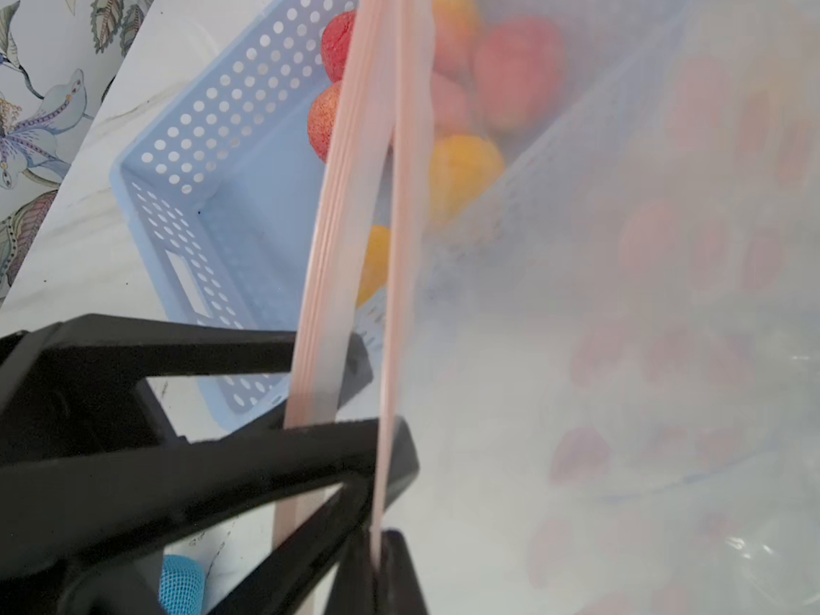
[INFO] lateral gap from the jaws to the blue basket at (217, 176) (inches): 6 left
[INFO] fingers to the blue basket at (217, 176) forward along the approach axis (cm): 37
